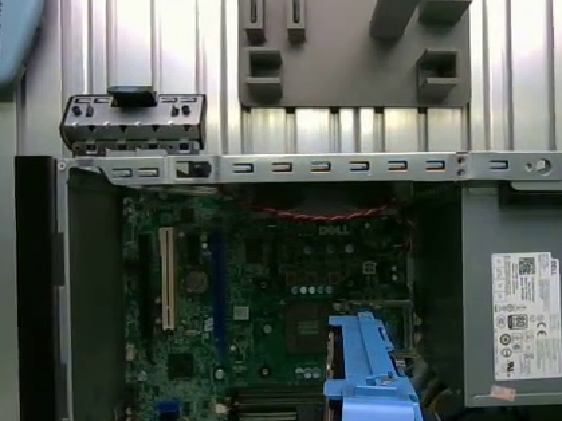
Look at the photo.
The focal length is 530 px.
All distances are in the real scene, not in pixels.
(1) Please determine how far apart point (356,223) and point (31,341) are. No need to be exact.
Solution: 259 millimetres
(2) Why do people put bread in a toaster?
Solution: They do it to make the bread warm, brown and crisp.
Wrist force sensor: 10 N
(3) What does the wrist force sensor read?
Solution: The wrist force sensor reads 10 N.
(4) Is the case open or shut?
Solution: Open
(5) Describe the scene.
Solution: A desktop computer case lies with its inside exposed, showing a green circuit board and a red cable. A grey metal box with a white label is on the right, and a blue part reaches in from the bottom. The case rests on a ridged metallic surface with a grey fixture near the top.
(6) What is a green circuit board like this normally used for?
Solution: Connecting electronic components
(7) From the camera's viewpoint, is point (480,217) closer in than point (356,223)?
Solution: yes
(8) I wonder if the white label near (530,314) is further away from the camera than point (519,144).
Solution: no
